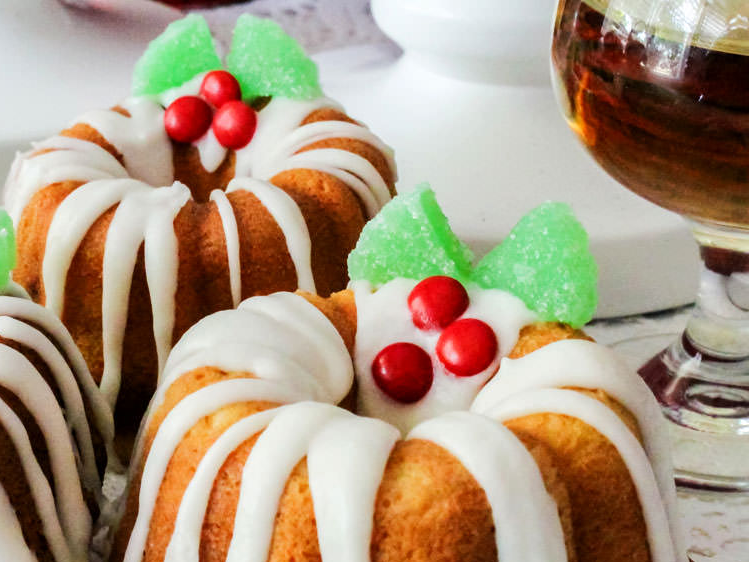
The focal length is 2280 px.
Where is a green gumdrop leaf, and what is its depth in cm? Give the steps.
Pixel: (545, 266)
Endpoints: (511, 228), (593, 316)
Span in pixels = sqrt((593 - 511)^2 + (316 - 228)^2) = 120 px
Real span ≈ 2.1 cm
Distance = focal length * real span / span in pixels = 2280 * 2.1 / 120 = 39.9 cm
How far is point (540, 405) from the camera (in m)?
0.380
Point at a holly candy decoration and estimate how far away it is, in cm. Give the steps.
Pixel: (509, 267)
Endpoints: (363, 235), (595, 276)
Span in pixels = sqrt((595 - 363)^2 + (276 - 235)^2) = 236 px
Real span ≈ 4.2 cm
Distance = focal length * real span / span in pixels = 2280 * 4.2 / 236 = 40.6 cm
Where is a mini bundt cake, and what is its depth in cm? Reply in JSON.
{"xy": [411, 530], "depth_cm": 36.5}
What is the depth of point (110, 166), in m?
0.475
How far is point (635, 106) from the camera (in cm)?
42.6
